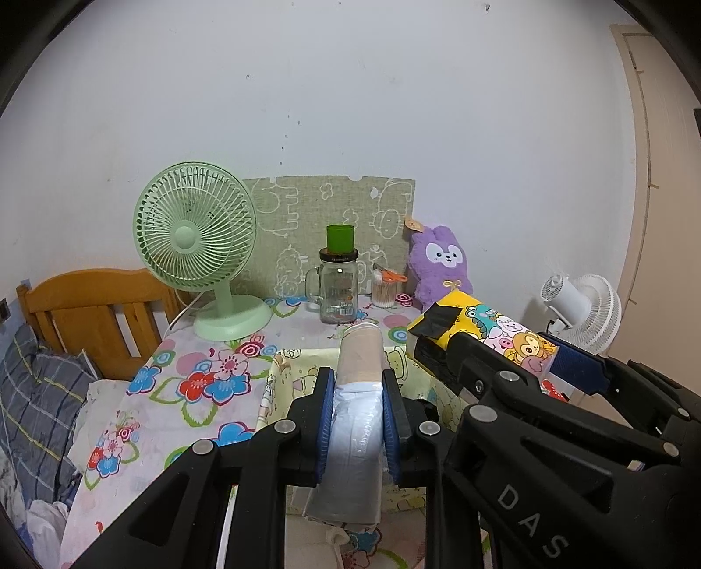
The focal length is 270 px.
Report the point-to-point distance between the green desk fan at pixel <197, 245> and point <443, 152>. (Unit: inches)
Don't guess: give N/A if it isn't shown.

21.8 inches.

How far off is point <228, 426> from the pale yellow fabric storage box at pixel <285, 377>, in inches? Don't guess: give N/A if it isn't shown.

4.6 inches.

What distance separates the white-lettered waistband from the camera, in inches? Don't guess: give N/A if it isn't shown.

N/A

